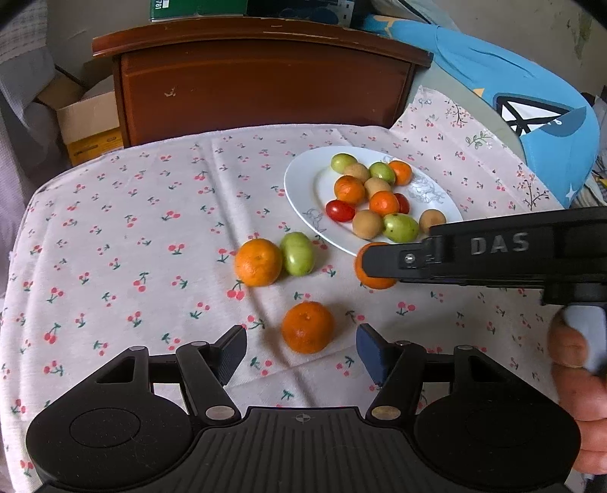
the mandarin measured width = 3.3 cm
